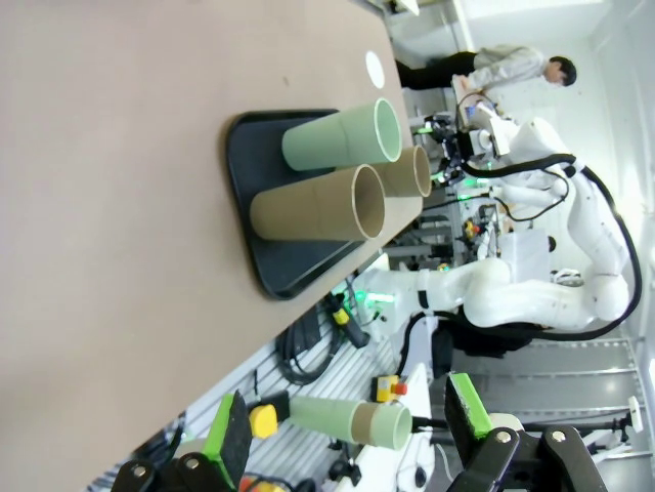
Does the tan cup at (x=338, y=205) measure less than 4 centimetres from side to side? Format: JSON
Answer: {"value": false}
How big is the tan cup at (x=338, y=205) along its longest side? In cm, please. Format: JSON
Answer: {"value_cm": 16.9}
